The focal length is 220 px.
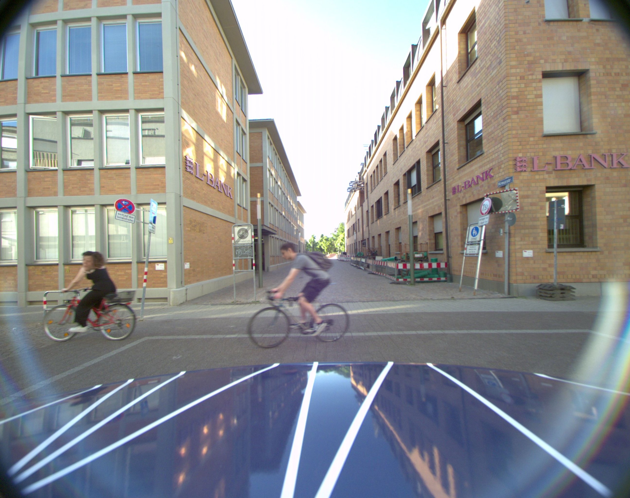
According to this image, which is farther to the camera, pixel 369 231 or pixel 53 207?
pixel 369 231

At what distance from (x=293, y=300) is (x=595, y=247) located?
9980 millimetres

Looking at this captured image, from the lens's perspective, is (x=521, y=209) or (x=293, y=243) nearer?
(x=521, y=209)

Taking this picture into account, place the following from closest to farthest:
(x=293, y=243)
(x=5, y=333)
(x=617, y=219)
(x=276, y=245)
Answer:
(x=5, y=333)
(x=617, y=219)
(x=276, y=245)
(x=293, y=243)

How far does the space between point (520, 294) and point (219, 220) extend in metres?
12.2

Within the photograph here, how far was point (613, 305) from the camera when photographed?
21.3ft

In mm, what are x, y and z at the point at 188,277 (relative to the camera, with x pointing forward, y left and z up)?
(8264, 4761, -958)

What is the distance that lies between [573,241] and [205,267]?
45.5 feet

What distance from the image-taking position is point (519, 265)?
7082mm

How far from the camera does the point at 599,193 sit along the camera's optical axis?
7.00 metres

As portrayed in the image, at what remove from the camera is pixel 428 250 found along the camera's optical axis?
11509mm

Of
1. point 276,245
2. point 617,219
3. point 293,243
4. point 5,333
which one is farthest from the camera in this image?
point 293,243

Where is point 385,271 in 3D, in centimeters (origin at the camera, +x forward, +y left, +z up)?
(1421, -446, -129)

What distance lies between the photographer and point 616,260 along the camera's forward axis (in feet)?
23.0

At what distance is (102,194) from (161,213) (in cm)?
204

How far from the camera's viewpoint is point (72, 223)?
7632 mm

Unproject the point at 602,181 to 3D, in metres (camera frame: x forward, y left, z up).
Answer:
(7.02, -9.08, 2.21)

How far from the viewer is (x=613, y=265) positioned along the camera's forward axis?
7.02 meters

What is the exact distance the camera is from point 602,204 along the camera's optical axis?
702cm

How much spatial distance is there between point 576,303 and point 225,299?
11.5 m

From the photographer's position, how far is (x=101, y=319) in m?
4.06

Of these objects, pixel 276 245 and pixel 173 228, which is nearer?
pixel 173 228

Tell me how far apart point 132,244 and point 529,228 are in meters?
13.0
